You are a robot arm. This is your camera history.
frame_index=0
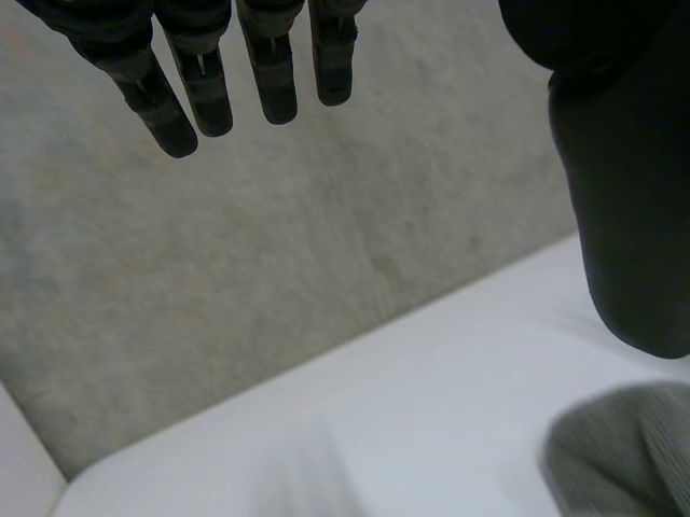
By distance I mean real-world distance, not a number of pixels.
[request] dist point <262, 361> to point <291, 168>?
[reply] About 32.2 cm.
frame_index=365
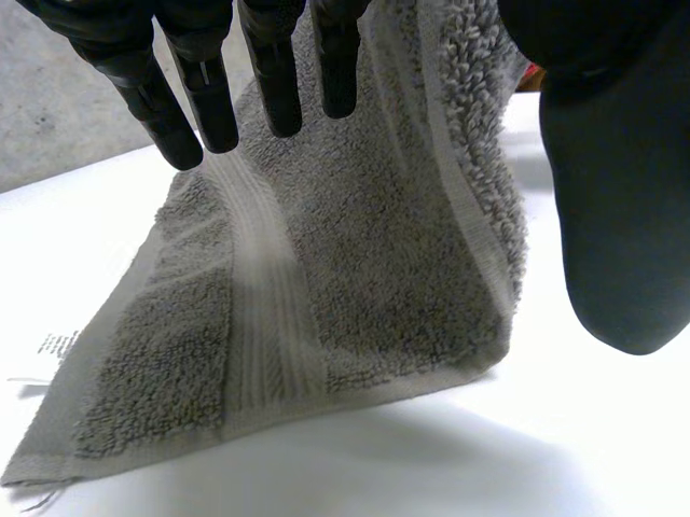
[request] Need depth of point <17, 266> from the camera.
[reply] About 37.1 cm.
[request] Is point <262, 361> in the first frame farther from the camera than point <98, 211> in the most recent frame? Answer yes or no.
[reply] Yes.
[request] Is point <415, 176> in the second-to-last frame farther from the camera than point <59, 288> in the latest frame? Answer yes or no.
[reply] Yes.
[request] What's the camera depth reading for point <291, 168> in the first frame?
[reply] About 67.2 cm.
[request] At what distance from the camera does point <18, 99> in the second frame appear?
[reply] About 57.1 cm.
